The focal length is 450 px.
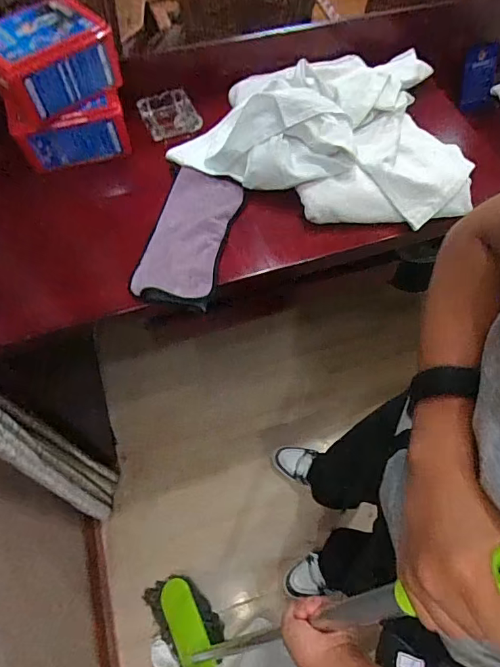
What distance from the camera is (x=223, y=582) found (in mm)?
1190

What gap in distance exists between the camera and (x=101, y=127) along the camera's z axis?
91.3 centimetres

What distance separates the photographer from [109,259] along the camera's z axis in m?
1.152

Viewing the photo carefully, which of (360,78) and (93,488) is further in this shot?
(93,488)

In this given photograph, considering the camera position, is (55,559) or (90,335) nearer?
(55,559)

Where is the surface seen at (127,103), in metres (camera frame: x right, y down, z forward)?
(-0.248, -0.469, 0.967)

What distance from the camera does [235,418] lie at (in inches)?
56.18

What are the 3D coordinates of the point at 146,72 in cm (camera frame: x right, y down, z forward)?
(-23.4, -59.6, 108.3)

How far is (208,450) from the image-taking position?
1379 mm

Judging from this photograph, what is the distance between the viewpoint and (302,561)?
3.854 feet

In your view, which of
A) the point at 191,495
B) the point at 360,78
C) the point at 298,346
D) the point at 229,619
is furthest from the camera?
the point at 298,346

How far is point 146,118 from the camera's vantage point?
101.3cm

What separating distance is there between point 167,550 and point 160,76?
3.943ft

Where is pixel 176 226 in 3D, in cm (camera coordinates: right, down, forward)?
(-13.0, -19.2, 83.5)

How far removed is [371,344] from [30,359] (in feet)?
3.401

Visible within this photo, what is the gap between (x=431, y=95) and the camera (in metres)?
1.033

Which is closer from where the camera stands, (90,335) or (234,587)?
(234,587)

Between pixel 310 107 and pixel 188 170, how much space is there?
0.844 ft

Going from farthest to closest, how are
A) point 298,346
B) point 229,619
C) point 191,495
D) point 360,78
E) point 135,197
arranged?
point 298,346
point 191,495
point 229,619
point 135,197
point 360,78

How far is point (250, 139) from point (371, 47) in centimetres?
52.3

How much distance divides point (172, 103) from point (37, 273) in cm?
50.8

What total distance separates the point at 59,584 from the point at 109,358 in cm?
62.7

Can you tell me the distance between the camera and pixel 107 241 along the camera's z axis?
1119 millimetres
